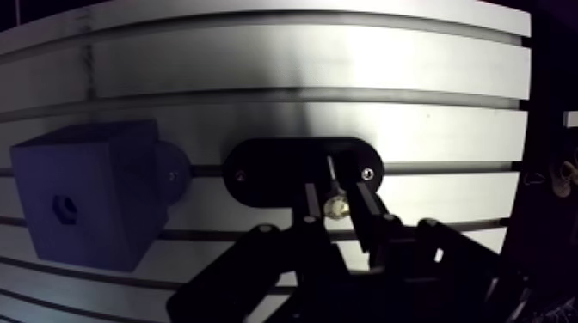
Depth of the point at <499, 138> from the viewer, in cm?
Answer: About 20.8 cm from the camera.
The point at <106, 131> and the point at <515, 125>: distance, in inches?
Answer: The distance is about 11.3 in.
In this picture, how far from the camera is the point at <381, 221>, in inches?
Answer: Somewhere near 5.4 in.
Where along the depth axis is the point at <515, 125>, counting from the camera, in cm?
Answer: About 20.5 cm from the camera.
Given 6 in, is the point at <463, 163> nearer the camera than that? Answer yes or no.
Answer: no
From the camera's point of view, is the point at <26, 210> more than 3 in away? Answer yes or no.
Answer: yes
